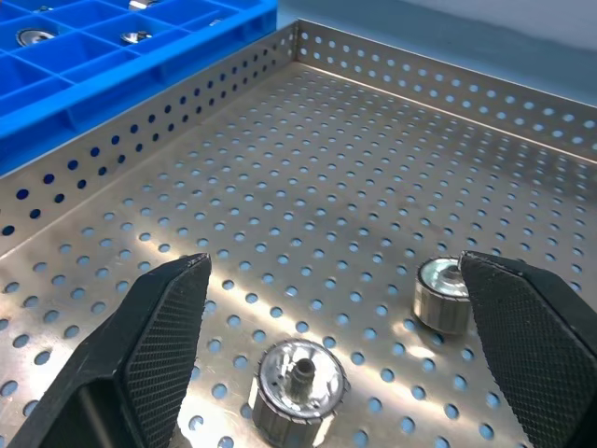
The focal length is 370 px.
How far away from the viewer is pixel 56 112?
0.23m

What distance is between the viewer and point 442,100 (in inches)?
14.78

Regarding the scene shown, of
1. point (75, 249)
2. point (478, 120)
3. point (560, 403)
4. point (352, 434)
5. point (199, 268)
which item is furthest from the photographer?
point (478, 120)

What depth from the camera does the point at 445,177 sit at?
11.97 inches

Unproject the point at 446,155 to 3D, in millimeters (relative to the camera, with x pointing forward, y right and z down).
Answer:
(328, 135, -62)

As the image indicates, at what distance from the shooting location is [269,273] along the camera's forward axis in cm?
22.4

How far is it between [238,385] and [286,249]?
0.09 metres

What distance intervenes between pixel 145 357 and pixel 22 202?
0.20 m

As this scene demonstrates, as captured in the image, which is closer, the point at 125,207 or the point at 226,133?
the point at 125,207

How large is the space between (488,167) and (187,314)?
0.31m

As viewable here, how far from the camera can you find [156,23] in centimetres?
36.0

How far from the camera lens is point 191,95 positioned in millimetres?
306

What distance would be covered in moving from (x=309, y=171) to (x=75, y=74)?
196 mm

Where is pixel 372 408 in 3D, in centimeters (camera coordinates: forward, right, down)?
(17.4, 3.7, 8.7)

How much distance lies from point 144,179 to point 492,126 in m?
0.33

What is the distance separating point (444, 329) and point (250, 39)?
334 millimetres

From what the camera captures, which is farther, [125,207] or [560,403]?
[125,207]

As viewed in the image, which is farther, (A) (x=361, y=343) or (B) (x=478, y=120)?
(B) (x=478, y=120)

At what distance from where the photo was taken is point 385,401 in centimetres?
17.6

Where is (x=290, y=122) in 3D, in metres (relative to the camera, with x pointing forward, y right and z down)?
(0.344, -0.004, -0.095)

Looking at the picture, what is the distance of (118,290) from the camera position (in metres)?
0.21

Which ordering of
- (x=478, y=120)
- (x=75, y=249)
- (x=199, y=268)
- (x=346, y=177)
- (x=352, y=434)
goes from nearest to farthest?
(x=199, y=268), (x=352, y=434), (x=75, y=249), (x=346, y=177), (x=478, y=120)

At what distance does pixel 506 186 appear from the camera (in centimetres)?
30.3
